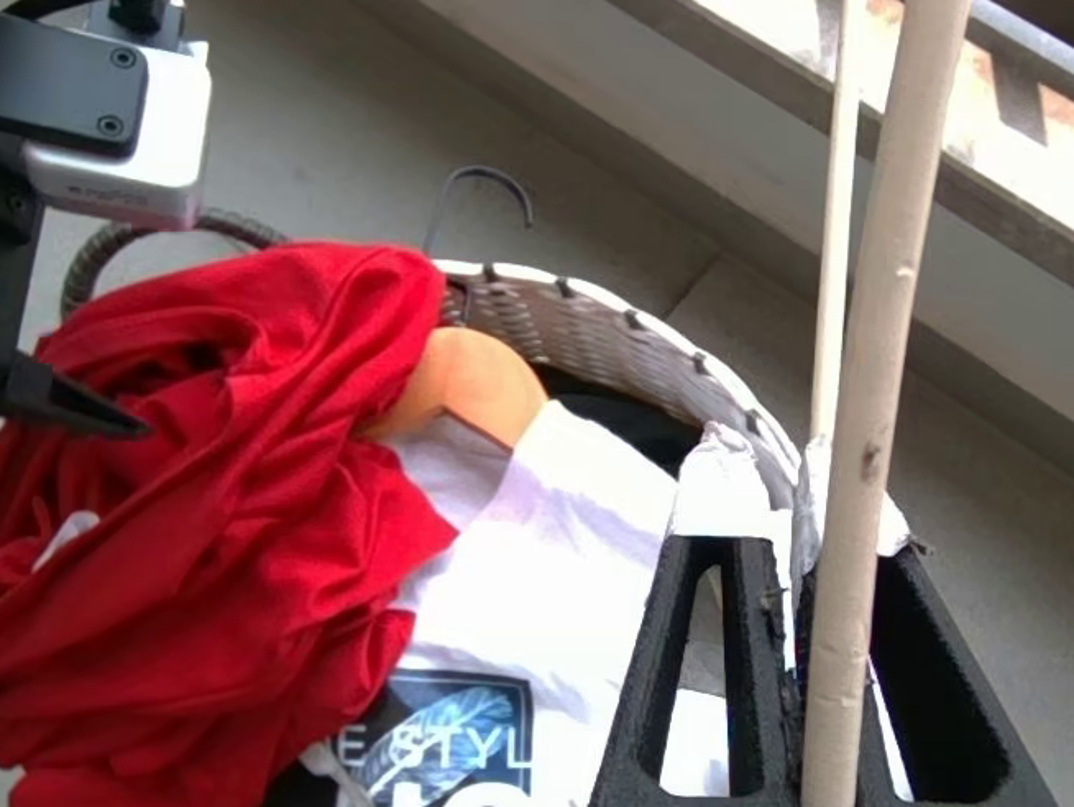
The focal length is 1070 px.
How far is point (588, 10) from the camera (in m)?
0.715
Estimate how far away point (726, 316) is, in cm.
87.8
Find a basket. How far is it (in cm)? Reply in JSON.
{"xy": [555, 316], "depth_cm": 53.4}
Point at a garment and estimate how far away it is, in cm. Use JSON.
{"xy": [146, 661], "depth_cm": 41.0}
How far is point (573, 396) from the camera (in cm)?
56.8
